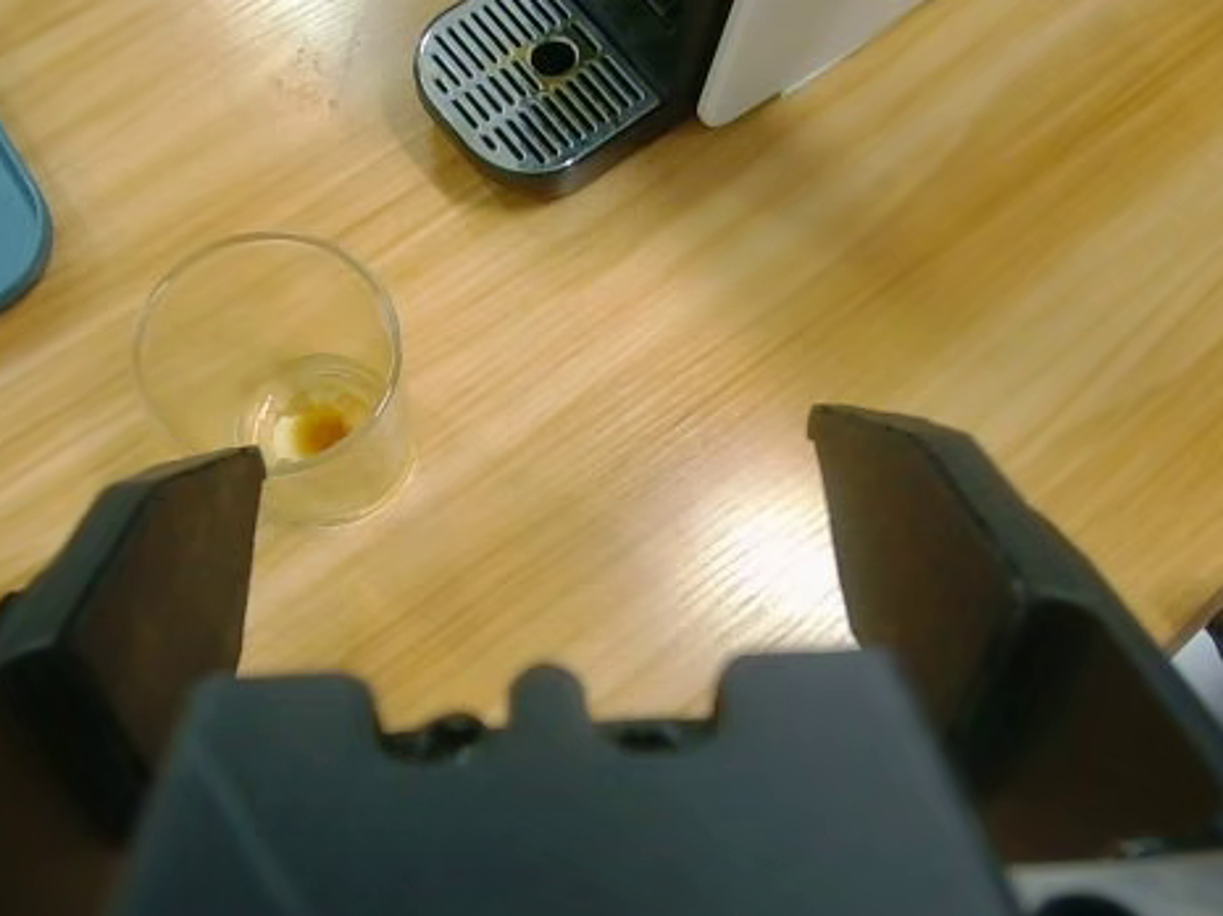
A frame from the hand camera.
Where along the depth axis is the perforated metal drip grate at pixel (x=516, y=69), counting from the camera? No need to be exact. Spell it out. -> Thirty-one centimetres.
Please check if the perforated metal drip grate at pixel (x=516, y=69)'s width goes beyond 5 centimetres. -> Yes.
